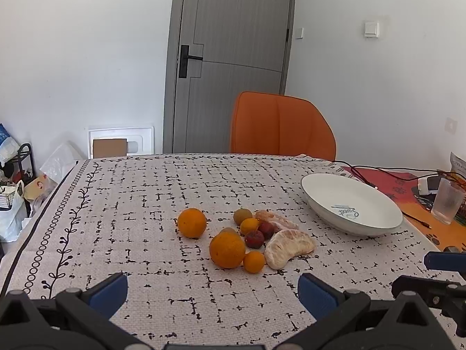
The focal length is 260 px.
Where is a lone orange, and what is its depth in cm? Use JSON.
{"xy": [192, 223], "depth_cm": 32.4}
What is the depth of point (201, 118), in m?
1.740
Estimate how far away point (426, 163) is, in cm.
75.8
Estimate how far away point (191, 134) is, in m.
1.778
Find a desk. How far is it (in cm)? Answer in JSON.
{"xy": [133, 197], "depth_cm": 41.2}
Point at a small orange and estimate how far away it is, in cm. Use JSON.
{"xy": [254, 261], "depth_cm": 28.4}
